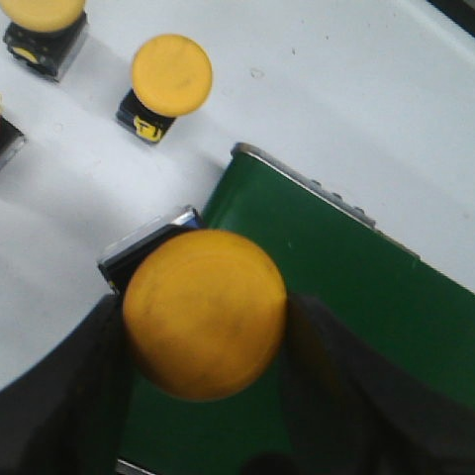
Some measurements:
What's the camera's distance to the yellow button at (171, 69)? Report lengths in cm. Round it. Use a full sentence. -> The range from the camera to the yellow button at (171, 69) is 22 cm.
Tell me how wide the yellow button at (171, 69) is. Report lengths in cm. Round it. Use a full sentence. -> The width of the yellow button at (171, 69) is 4 cm.
